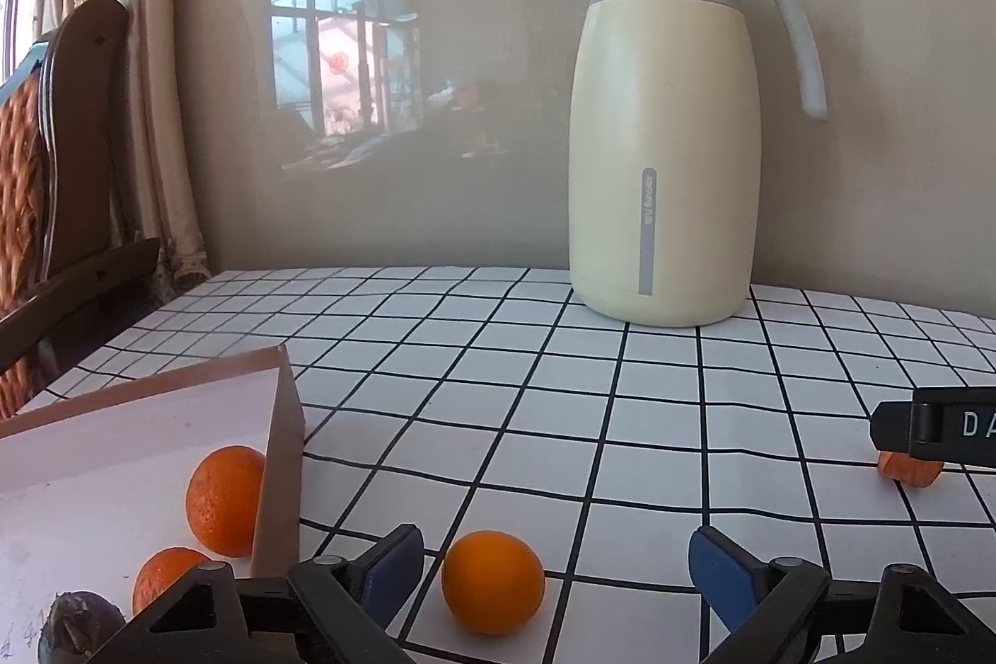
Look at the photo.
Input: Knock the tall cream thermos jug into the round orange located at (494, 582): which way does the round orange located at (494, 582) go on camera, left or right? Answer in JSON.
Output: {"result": "left"}
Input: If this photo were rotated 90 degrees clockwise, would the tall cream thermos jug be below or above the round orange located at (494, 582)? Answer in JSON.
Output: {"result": "below"}
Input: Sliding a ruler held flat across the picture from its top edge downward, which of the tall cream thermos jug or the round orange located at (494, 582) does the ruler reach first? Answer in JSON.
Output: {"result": "the tall cream thermos jug"}
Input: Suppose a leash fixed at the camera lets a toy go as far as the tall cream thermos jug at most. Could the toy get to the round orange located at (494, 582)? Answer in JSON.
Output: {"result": "yes"}
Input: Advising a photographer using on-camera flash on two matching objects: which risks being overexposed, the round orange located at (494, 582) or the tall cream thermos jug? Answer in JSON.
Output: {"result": "the round orange"}
